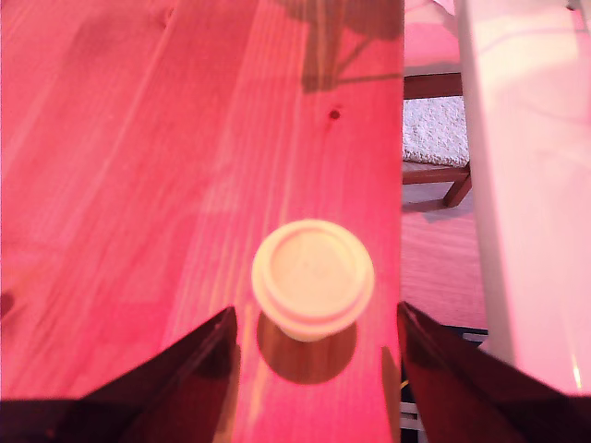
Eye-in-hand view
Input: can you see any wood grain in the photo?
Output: yes, there's wood grain on the surface.
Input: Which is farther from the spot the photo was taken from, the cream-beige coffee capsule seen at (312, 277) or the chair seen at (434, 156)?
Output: the chair
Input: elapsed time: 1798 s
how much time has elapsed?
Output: 1798 s
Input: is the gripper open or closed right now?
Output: it's open
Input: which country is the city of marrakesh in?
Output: morocco
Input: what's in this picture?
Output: a small round cream-coloured capsule sits on a reddish wooden surface in front of two dark gripper fingers.
